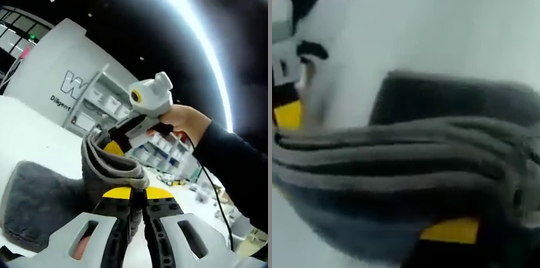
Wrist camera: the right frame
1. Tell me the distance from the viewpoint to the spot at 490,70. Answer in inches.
It's 10.8in away.
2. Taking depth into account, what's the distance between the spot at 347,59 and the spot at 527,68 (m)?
Best guess: 0.236m.
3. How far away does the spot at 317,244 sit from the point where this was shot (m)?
The camera is 0.256m from the spot at 317,244.
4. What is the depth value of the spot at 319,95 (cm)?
Close to 31.6cm.
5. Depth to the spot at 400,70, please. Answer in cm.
Close to 29.9cm.
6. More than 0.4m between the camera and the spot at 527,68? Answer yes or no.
No
